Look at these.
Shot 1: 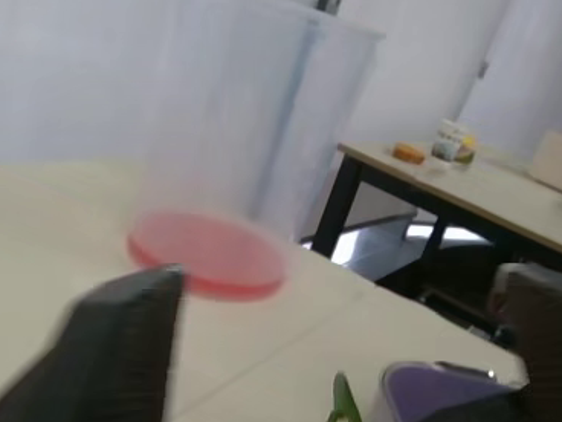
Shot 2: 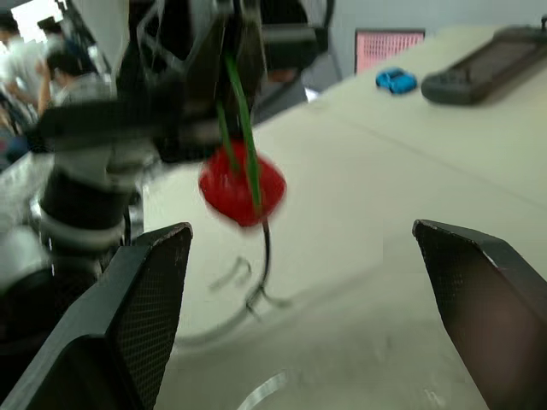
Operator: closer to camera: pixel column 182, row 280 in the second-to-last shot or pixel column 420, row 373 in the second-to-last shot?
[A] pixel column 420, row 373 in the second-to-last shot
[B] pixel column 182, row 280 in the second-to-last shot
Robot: [B] pixel column 182, row 280 in the second-to-last shot
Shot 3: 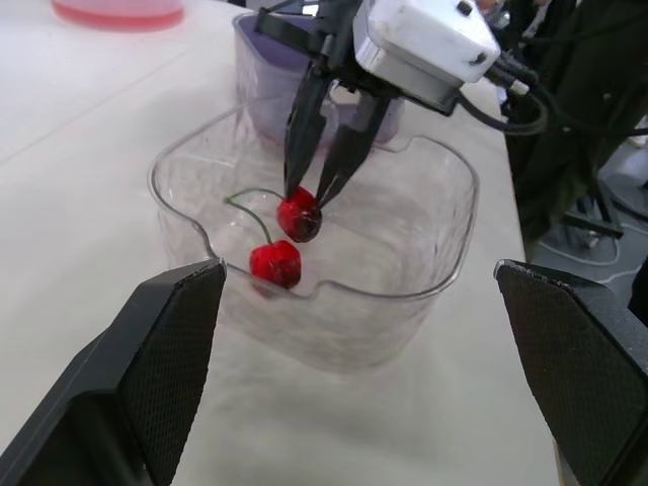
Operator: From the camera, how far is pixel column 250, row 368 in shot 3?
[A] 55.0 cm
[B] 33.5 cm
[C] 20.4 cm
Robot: [C] 20.4 cm
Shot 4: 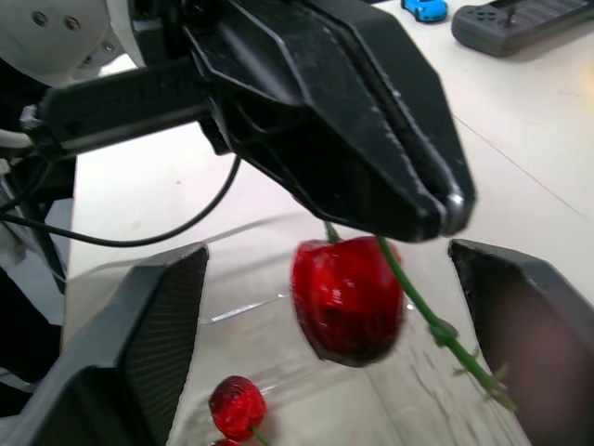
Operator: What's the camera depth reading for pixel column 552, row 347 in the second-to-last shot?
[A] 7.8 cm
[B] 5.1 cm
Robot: [A] 7.8 cm
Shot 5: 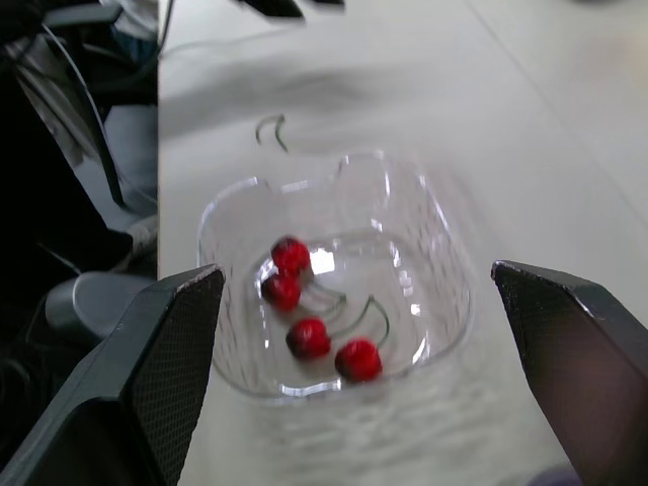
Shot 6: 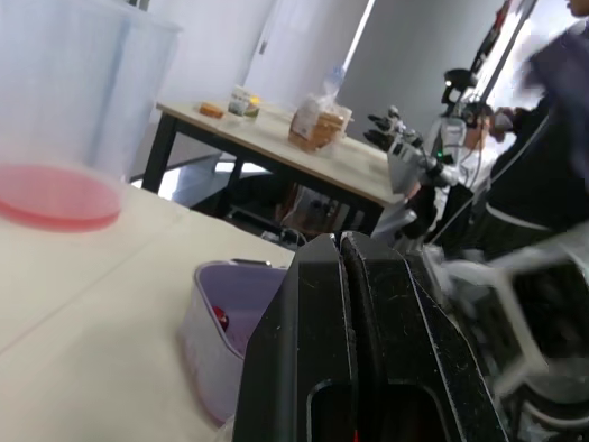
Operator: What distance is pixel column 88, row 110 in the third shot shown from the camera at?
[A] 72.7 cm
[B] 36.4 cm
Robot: [B] 36.4 cm
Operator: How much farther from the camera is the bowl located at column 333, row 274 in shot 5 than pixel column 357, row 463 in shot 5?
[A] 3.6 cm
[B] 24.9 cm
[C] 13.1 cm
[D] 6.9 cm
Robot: [D] 6.9 cm
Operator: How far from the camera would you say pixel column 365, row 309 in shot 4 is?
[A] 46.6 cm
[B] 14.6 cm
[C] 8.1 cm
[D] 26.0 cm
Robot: [C] 8.1 cm
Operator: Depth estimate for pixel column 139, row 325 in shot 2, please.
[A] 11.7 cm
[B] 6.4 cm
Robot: [B] 6.4 cm
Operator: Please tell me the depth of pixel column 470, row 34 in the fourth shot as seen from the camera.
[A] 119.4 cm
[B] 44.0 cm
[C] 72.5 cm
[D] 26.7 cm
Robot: [B] 44.0 cm
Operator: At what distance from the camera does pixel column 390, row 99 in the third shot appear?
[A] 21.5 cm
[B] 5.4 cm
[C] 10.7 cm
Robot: [A] 21.5 cm
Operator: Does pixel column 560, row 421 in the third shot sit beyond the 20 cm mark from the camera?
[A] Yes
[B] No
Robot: [B] No
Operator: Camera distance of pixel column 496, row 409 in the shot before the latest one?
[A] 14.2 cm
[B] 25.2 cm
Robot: [B] 25.2 cm
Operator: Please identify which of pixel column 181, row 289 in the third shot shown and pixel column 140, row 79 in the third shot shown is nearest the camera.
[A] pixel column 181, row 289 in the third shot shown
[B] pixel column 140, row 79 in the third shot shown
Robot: [A] pixel column 181, row 289 in the third shot shown
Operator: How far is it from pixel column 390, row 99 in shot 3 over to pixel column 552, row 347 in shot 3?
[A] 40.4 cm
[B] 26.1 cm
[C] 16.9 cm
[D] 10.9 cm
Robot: [C] 16.9 cm
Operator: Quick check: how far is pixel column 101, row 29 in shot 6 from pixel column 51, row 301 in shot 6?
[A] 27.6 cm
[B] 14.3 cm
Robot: [A] 27.6 cm
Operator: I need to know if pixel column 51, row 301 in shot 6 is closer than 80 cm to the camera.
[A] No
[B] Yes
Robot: [B] Yes
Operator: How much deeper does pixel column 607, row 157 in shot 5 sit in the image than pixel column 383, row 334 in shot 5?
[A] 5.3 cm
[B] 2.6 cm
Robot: [A] 5.3 cm
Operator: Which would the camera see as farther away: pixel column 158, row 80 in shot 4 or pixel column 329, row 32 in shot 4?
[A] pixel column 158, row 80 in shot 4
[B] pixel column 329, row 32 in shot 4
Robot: [A] pixel column 158, row 80 in shot 4
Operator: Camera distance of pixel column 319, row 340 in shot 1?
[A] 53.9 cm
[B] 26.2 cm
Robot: [A] 53.9 cm
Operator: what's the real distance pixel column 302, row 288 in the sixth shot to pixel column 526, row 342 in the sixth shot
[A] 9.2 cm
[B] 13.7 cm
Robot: [B] 13.7 cm
